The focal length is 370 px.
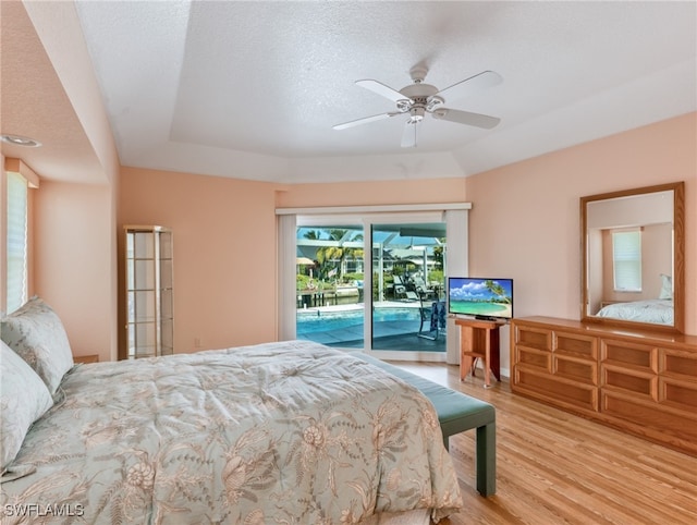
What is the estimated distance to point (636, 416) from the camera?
113 inches

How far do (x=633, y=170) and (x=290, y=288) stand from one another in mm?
4093

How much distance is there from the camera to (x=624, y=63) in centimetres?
265

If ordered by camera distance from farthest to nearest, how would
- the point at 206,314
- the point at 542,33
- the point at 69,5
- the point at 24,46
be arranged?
the point at 206,314 → the point at 542,33 → the point at 69,5 → the point at 24,46

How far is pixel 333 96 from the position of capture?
313 cm

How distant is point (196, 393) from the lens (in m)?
1.83

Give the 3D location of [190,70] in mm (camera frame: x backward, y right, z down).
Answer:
(-2689, -1163, -1411)

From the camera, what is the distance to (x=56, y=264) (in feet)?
10.1

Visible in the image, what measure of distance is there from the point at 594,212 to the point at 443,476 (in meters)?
3.06

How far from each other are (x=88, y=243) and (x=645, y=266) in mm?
4854

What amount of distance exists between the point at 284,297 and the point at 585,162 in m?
3.93

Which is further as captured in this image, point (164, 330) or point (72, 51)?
point (164, 330)

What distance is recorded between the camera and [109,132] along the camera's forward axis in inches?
126

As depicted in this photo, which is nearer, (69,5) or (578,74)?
(69,5)

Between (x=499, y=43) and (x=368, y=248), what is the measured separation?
3237 millimetres

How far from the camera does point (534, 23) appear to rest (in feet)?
7.23

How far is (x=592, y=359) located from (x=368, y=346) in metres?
2.86

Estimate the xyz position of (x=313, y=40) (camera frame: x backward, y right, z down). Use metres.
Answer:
(-2.34, -0.23, -1.42)

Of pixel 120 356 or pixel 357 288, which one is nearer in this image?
pixel 120 356

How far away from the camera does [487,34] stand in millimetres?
2311

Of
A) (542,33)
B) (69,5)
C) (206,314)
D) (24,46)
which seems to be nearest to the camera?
(24,46)

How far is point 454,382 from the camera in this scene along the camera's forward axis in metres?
4.23

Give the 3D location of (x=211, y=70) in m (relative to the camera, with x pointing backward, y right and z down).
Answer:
(-2.69, -1.00, -1.41)
